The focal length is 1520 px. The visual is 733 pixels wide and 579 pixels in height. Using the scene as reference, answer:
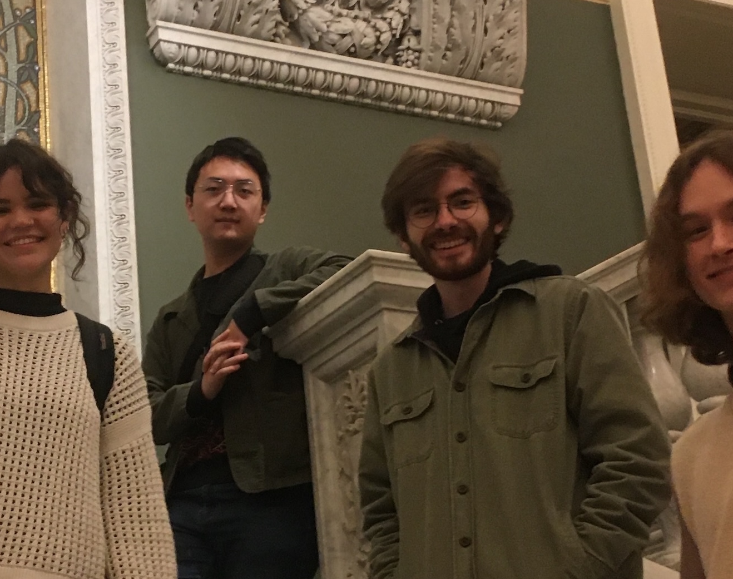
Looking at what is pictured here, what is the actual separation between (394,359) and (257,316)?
22.3 inches

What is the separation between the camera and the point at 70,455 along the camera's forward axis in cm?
205

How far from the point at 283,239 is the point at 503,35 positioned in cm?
121

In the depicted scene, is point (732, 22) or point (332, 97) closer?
point (332, 97)

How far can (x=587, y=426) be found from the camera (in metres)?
2.13

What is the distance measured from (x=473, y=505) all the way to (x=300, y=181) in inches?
117

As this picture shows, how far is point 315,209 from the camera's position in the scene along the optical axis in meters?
4.99

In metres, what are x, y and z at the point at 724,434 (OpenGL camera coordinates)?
(0.39, -0.16, -1.67)

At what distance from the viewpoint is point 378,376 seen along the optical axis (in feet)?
7.75

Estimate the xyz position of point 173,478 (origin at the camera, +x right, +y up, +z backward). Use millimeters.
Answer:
(-361, -353, -2822)

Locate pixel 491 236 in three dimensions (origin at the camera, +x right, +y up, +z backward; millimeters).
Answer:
(184, 76, -2268)

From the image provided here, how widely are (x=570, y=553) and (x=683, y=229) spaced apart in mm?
514

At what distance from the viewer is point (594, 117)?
227 inches

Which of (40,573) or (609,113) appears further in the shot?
(609,113)

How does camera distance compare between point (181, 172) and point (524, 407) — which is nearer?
point (524, 407)

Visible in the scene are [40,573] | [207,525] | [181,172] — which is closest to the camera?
[40,573]

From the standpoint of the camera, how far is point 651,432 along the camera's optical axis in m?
2.08

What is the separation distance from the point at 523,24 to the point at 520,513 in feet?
12.3

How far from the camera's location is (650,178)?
5.65 metres

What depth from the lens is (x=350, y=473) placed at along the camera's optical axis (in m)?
2.72

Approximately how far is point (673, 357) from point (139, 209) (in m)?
2.19

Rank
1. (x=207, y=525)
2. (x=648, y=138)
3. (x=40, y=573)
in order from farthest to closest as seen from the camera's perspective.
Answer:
(x=648, y=138)
(x=207, y=525)
(x=40, y=573)

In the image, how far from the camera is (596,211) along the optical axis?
5580 millimetres
